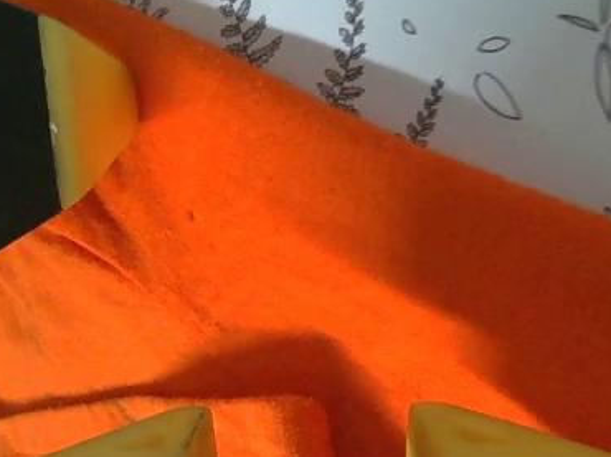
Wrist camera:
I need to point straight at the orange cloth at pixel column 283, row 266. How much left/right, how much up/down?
0.2 inches left; 0.2 inches up

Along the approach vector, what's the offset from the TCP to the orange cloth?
Around 1.5 inches

